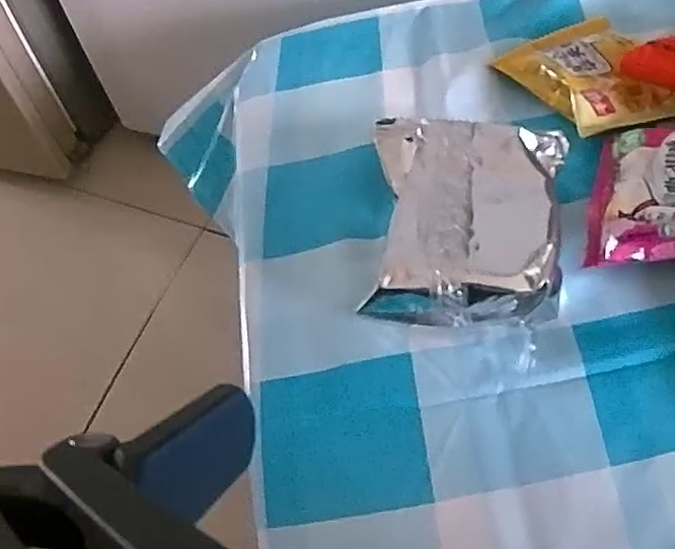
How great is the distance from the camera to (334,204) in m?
0.316

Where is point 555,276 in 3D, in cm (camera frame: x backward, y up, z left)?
(-24.6, -0.1, -7.3)

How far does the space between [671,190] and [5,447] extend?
0.617 meters

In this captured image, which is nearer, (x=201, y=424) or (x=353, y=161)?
(x=201, y=424)

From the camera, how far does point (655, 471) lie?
216 mm

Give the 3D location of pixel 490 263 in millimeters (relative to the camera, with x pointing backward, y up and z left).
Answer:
(-246, 4, -50)

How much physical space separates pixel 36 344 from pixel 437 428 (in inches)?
22.05

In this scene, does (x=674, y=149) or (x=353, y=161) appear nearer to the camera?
(x=674, y=149)

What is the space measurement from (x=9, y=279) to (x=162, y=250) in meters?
0.189

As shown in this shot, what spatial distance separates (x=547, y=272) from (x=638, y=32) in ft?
0.595

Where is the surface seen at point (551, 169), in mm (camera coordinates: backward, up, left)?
(-276, 39, -81)

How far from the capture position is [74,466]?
0.092 metres

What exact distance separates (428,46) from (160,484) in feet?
1.013

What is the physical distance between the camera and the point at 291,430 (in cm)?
25.7

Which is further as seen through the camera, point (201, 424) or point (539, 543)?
point (539, 543)

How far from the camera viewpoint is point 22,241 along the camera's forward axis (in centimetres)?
77.9

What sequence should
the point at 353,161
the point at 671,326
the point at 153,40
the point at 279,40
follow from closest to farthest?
the point at 671,326, the point at 353,161, the point at 279,40, the point at 153,40

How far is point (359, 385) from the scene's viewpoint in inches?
10.24

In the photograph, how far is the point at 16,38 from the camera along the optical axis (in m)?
0.676

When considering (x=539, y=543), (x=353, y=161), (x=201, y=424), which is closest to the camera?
(x=201, y=424)

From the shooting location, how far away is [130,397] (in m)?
0.638

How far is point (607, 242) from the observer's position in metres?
0.243

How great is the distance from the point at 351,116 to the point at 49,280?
0.499 m
